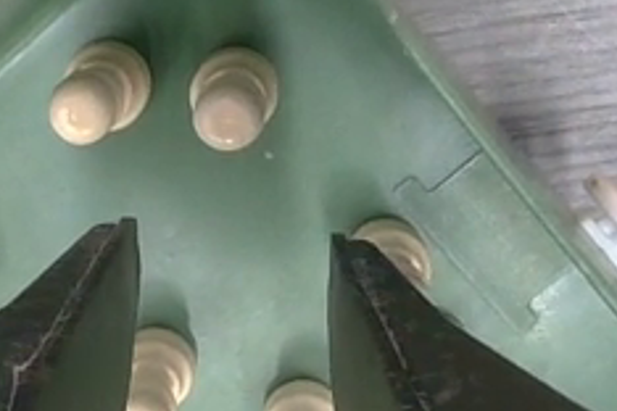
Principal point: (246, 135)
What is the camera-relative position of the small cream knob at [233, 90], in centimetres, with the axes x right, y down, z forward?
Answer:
[-0.2, -0.7, 16.9]
